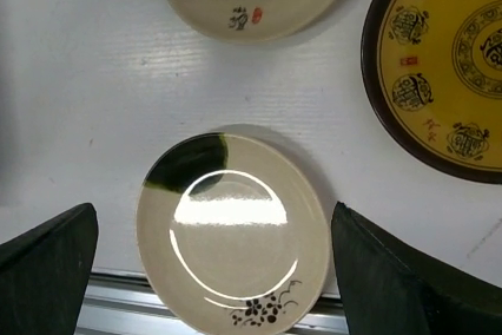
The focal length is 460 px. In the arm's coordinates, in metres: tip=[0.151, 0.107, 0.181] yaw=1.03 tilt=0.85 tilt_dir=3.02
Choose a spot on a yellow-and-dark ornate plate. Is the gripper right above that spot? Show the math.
Yellow-and-dark ornate plate: at (487, 38)
Where the gripper would land: (335, 160)
Gap right in the image ≈ 0.085 m
Gap up in the image ≈ 0.076 m
Image right, in the arm's axes = (cos(yaw), sin(yaw)) = (cos(1.03), sin(1.03)) = (0.515, 0.857)
Image up, in the arm's axes = (-sin(yaw), cos(yaw)) = (-0.857, 0.515)
Move = gap right × image right + gap up × image up = 0.085 × (0.515, 0.857) + 0.076 × (-0.857, 0.515) = (-0.021, 0.112) m
Target = tip + move = (0.151, 0.107) + (-0.021, 0.112) = (0.130, 0.219) m
Distance to move = √((-0.021)² + 0.112²) = 0.114 m
Lined up (within 0.02 m)? 0.114 ≥ 0.02, so no
